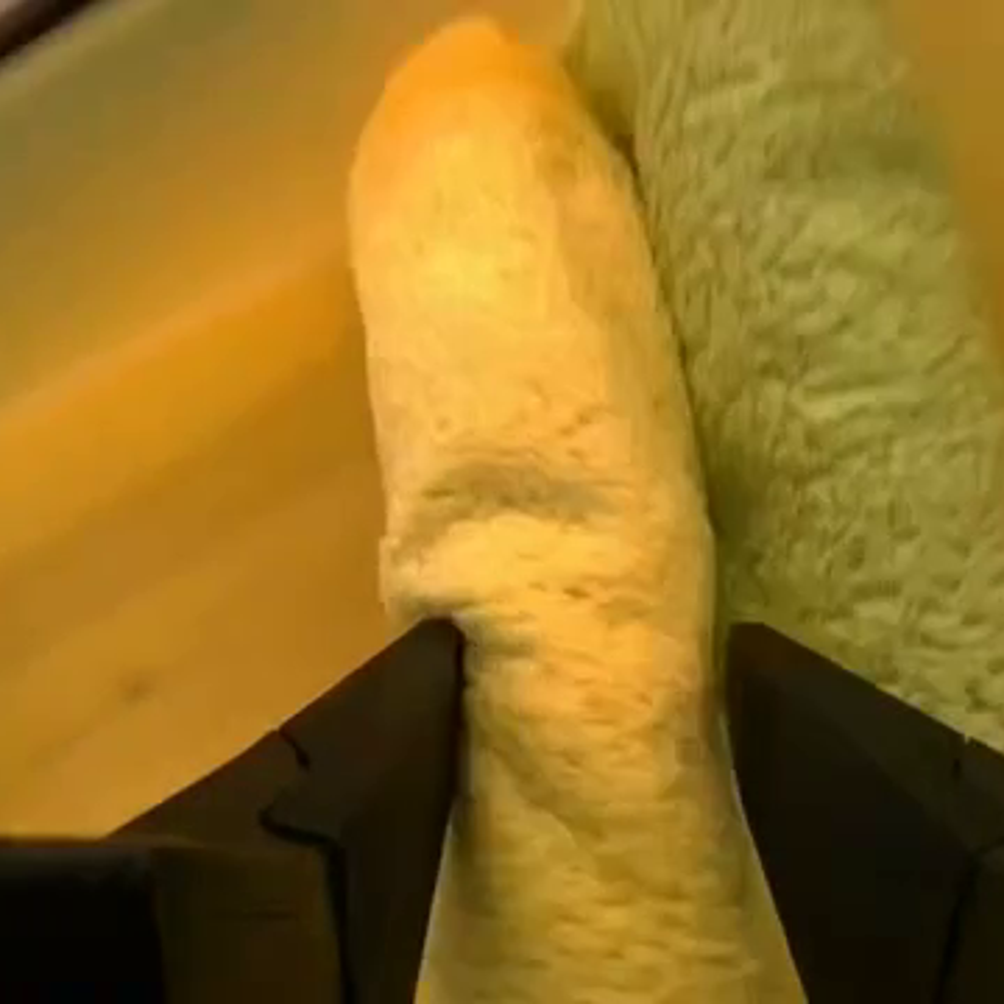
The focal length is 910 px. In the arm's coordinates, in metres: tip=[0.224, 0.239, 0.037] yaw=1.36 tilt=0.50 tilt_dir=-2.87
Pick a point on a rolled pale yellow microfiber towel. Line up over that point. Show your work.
Rolled pale yellow microfiber towel: pixel (534, 531)
Going straight down, the gripper lands at: (609, 668)
Error right in the picture ≈ -0.006 m
Error up in the picture ≈ 0.016 m
Picture right, in the arm's axes = (cos(yaw), sin(yaw)) = (cos(1.36), sin(1.36)) = (0.209, 0.978)
Picture up, in the arm's axes = (-sin(yaw), cos(yaw)) = (-0.978, 0.209)
Move = error right * picture right + error up * picture up = -0.006 * (0.209, 0.978) + 0.016 * (-0.978, 0.209) = (-0.017, -0.003) m
Goal = tip + move = (0.224, 0.239) + (-0.017, -0.003) = (0.207, 0.236) m
Distance to move = sqrt((-0.017)^2 + (-0.003)^2) = 0.017 m
Lined up before the move (within 0.02 m)? 0.017 < 0.02, so yes
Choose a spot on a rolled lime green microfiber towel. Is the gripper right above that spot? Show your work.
Rolled lime green microfiber towel: pixel (852, 419)
Going straight down, the gripper lands at: (609, 668)
Error right in the picture ≈ 0.029 m
Error up in the picture ≈ 0.029 m
Picture right, in the arm's axes = (cos(yaw), sin(yaw)) = (cos(1.36), sin(1.36)) = (0.209, 0.978)
Picture up, in the arm's axes = (-sin(yaw), cos(yaw)) = (-0.978, 0.209)
Move = error right * picture right + error up * picture up = 0.029 * (0.209, 0.978) + 0.029 * (-0.978, 0.209) = (-0.022, 0.034) m
Goal = tip + move = (0.224, 0.239) + (-0.022, 0.034) = (0.202, 0.273) m
Distance to move = sqrt((-0.022)^2 + 0.034^2) = 0.040 m
Lined up (within 0.02 m)? 0.040 >= 0.02, so no
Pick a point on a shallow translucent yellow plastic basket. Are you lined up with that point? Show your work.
Shallow translucent yellow plastic basket: pixel (46, 478)
Going straight down, the gripper lands at: (609, 668)
Error right in the picture ≈ -0.124 m
Error up in the picture ≈ 0.033 m
Picture right, in the arm's axes = (cos(yaw), sin(yaw)) = (cos(1.36), sin(1.36)) = (0.209, 0.978)
Picture up, in the arm's axes = (-sin(yaw), cos(yaw)) = (-0.978, 0.209)
Move = error right * picture right + error up * picture up = -0.124 * (0.209, 0.978) + 0.033 * (-0.978, 0.209) = (-0.058, -0.114) m
Goal = tip + move = (0.224, 0.239) + (-0.058, -0.114) = (0.166, 0.125) m
Distance to move = sqrt((-0.058)^2 + (-0.114)^2) = 0.128 m
Lined up (within 0.02 m)? 0.128 >= 0.02, so no
